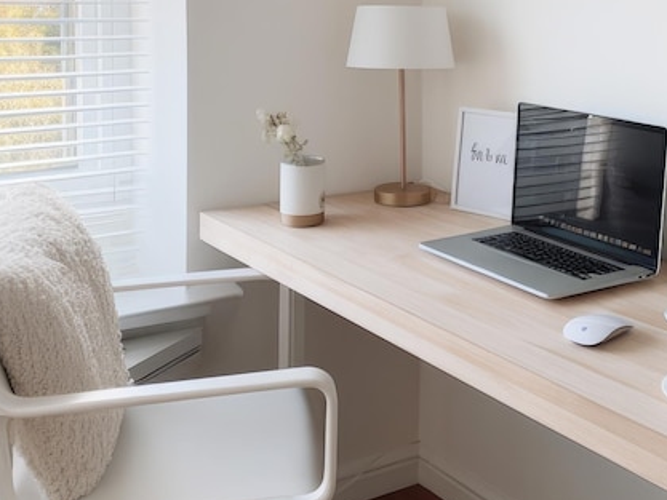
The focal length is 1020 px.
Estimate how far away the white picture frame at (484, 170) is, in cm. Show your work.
Edges: (488, 110), (480, 215)
Physical span ≈ 23.6 cm
Apparent span = √((488 − 480)² + (215 − 110)²) = 105 px
Distance from the camera = focal length × physical span / apparent span = 1020 × 23.6 / 105 = 229.3 cm
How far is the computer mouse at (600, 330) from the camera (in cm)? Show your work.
Edges: (562, 330), (630, 329)
Physical span ≈ 9.9 cm
Apparent span = √((630 − 562)² + (330 − 329)²) = 68 px
Distance from the camera = focal length × physical span / apparent span = 1020 × 9.9 / 68 = 148.5 cm
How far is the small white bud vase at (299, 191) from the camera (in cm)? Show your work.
Edges: (302, 156), (302, 227)
Physical span ≈ 15.1 cm
Apparent span = 227 − 156 = 71 px
Distance from the camera = focal length × physical span / apparent span = 1020 × 15.1 / 71 = 216.9 cm
